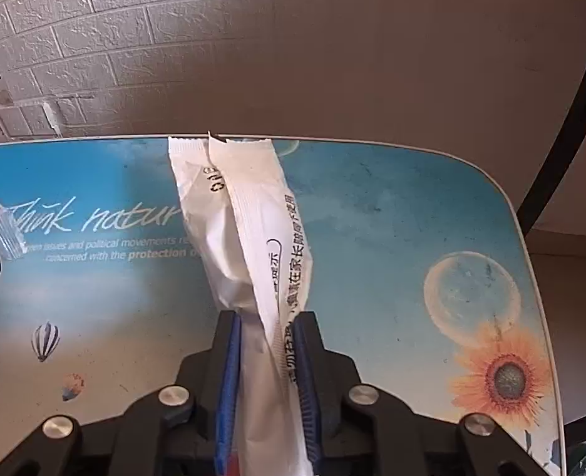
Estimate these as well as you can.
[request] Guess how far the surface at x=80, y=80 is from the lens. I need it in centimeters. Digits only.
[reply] 60.0
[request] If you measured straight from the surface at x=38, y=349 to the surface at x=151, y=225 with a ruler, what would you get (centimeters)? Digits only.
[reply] 8.6
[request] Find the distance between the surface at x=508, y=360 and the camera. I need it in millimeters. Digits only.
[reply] 139
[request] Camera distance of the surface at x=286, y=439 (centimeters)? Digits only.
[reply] 10.6
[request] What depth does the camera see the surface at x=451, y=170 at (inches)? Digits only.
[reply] 8.3
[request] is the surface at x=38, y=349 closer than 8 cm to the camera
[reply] No.
